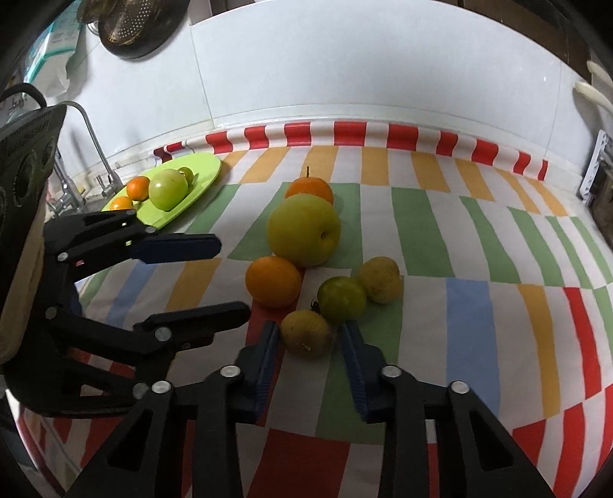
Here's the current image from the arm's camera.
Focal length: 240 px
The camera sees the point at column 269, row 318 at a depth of 14.3 cm.
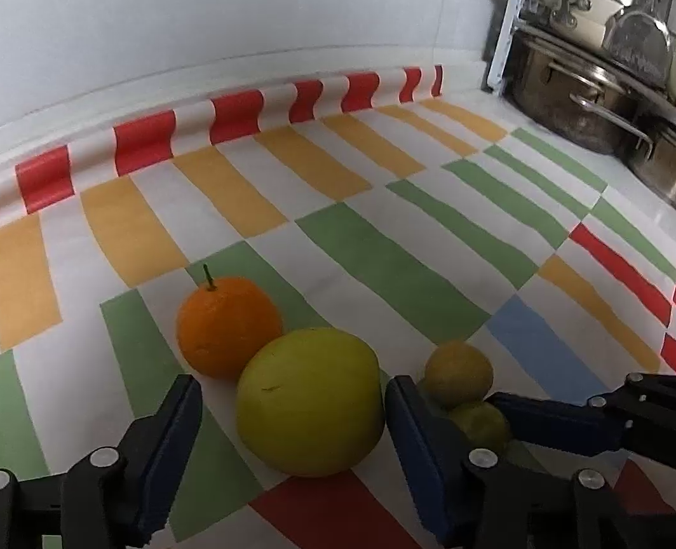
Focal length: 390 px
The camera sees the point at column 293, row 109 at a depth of 30.5 cm.
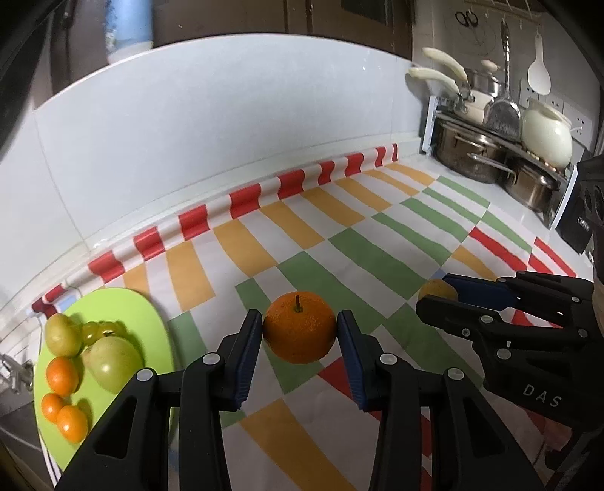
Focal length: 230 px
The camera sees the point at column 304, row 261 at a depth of 24.2 cm.
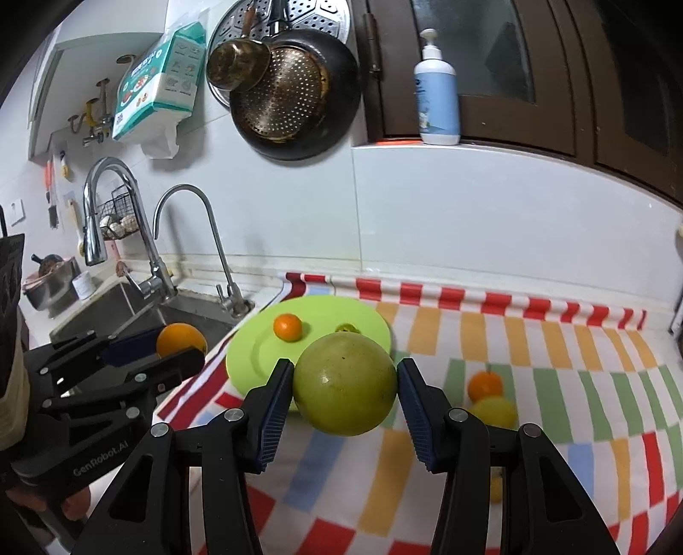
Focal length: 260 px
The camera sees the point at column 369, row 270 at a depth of 43.7 cm.
